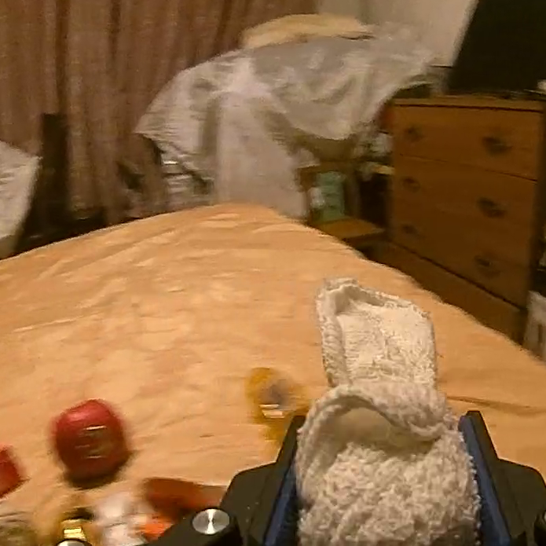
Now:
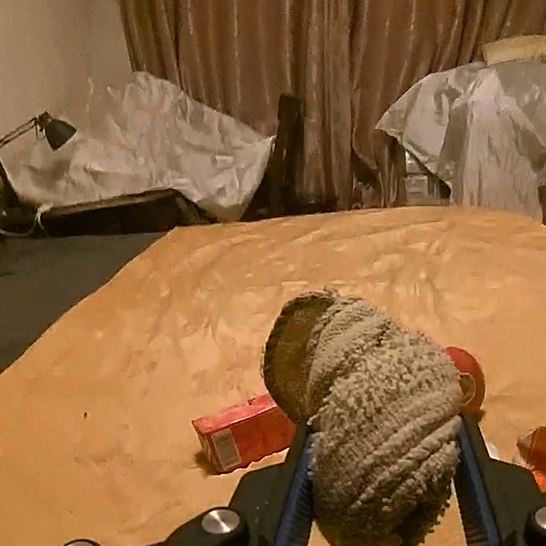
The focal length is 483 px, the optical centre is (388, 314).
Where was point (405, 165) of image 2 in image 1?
[165, 166]
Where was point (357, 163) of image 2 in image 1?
[122, 170]
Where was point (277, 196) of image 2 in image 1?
[47, 218]
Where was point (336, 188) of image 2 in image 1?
[104, 199]
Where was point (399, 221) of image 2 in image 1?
[138, 236]
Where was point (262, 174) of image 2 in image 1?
[30, 200]
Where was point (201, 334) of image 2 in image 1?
out of view
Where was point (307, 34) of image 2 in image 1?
[69, 44]
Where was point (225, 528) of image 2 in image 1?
on the gripper
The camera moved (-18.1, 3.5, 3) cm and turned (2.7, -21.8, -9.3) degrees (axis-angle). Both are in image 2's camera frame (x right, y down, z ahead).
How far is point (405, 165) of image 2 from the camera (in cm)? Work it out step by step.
Match in image 1: (165, 166)
Lens distortion: too large to triangulate
Estimated depth ≈ 231.3 cm
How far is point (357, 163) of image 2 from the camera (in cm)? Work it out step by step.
Match in image 1: (122, 170)
Lens distortion: too large to triangulate
Estimated depth ≈ 254.0 cm
